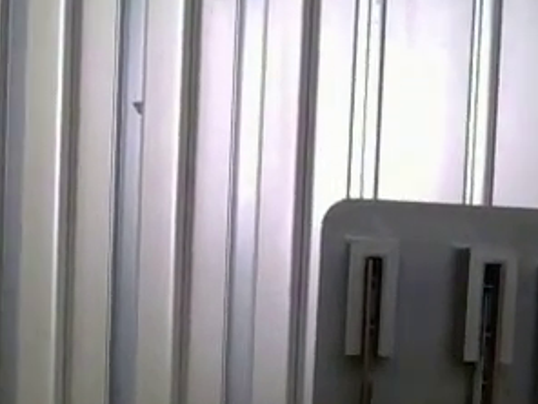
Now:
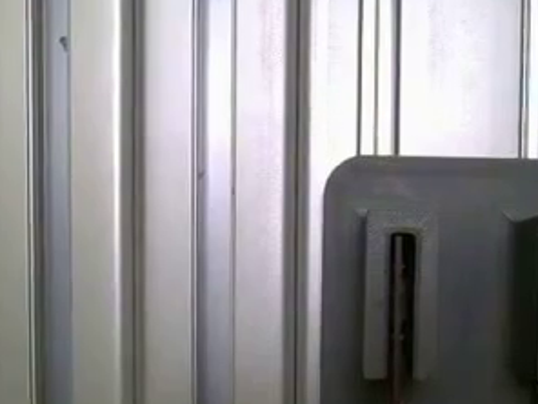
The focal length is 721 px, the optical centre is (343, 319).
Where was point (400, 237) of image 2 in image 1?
[372, 260]
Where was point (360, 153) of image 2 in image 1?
[349, 197]
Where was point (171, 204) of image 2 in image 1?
[212, 228]
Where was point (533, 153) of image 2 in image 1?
[473, 200]
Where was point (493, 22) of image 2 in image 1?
[447, 104]
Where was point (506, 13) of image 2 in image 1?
[456, 98]
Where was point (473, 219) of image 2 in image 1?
[426, 246]
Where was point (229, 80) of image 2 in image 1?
[257, 141]
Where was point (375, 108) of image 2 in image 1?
[360, 163]
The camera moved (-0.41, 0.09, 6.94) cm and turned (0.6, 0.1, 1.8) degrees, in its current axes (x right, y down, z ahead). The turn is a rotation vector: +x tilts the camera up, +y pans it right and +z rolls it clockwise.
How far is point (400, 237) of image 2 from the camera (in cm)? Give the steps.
In image 1: (372, 260)
Lens distortion: small
Corrected for the turn = (372, 260) rotated by (-0.6, -0.1, -1.8) degrees = (369, 267)
Disparity in x = 369 - 400 = -31 px
Pixels from centre = 369 - 343 = 26 px
Depth = (focal length * move right - pixels from centre * move ahead) / disparity = (721 * (-0.41) - 26 * 6.94) / (-31) = (-295.61 - 180.44) / (-31) = -476.05 / (-31) = 15.4 cm
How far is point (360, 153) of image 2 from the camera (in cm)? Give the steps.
In image 1: (349, 197)
Lens distortion: small
Corrected for the turn = (349, 197) rotated by (-0.6, -0.1, -1.8) degrees = (344, 205)
Disparity in y = 205 - 153 = 52 px
Pixels from centre = 205 - 319 = -114 px
Depth = (focal length * move down - pixels from centre * move ahead) / disparity = (721 * 0.09 - (-114) * 6.94) / 52 = (64.89 - (-791.16)) / 52 = 856.05 / 52 = 16.5 cm
